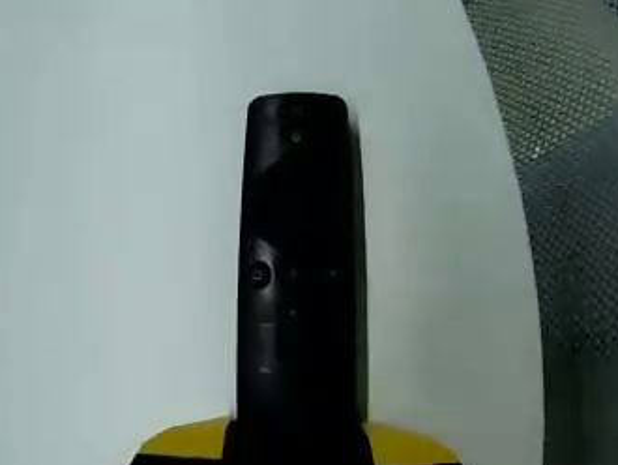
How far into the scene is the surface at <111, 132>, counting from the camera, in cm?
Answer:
Approximately 15.4 centimeters
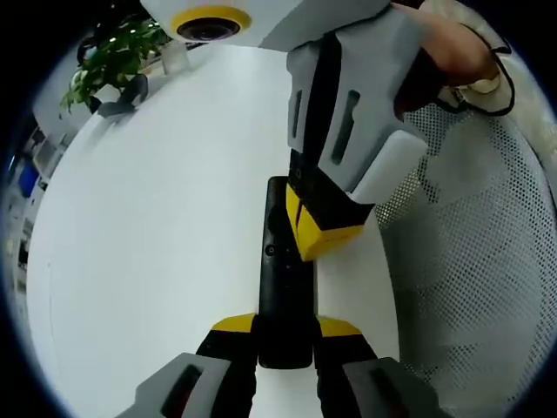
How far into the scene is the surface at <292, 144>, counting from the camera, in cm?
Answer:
Approximately 9.4 centimeters
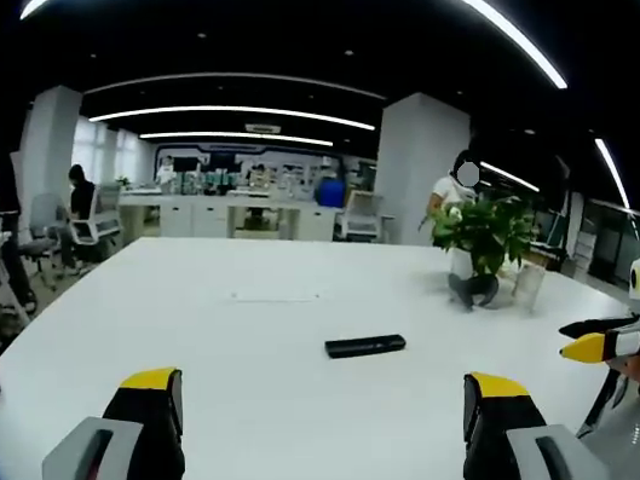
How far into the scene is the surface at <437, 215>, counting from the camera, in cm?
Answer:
Approximately 76.2 centimeters
